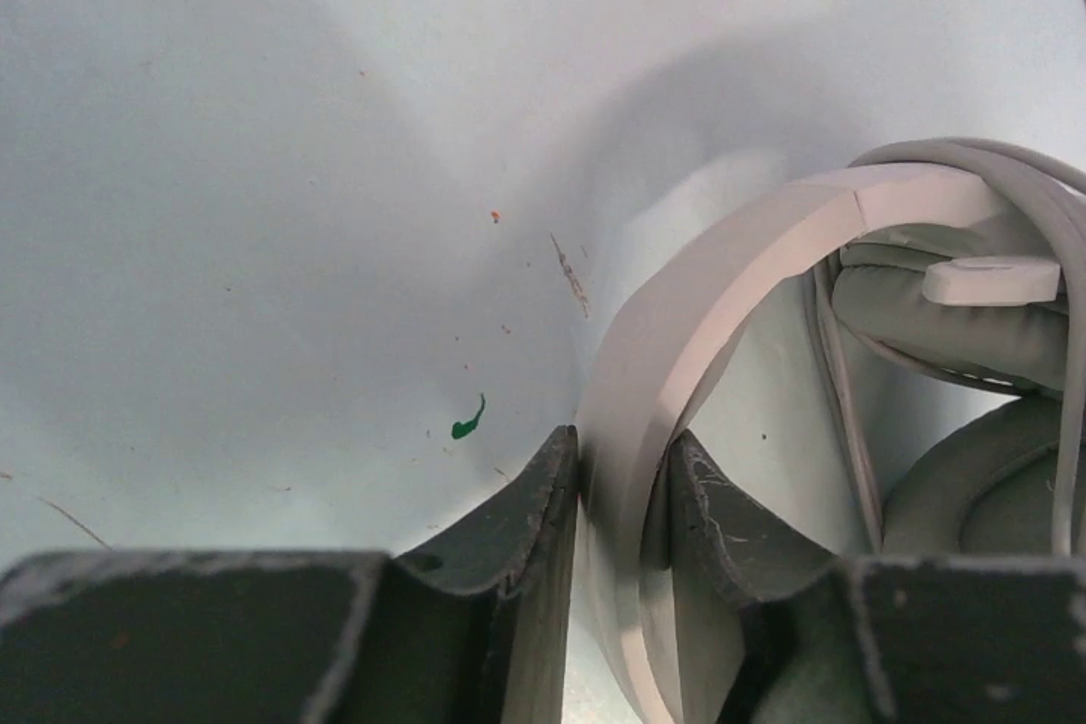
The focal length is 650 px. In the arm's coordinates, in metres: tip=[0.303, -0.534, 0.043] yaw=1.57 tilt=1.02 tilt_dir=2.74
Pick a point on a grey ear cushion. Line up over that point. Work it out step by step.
Grey ear cushion: at (970, 501)
Where the gripper would land: (567, 430)
Error right in the picture ≈ 0.140 m
Error up in the picture ≈ -0.029 m
Picture right, in the arm's axes = (cos(yaw), sin(yaw)) = (cos(1.57), sin(1.57)) = (0.001, 1.000)
Picture up, in the arm's axes = (-sin(yaw), cos(yaw)) = (-1.000, 0.001)
Move = error right * picture right + error up * picture up = 0.140 * (0.001, 1.000) + (-0.029) * (-1.000, 0.001) = (0.029, 0.140) m
Goal = tip + move = (0.303, -0.534) + (0.029, 0.140) = (0.332, -0.394) m
Length of the move = sqrt(0.029^2 + 0.140^2) = 0.143 m
Lined up to begin with (within 0.02 m)? 0.143 >= 0.02, so no
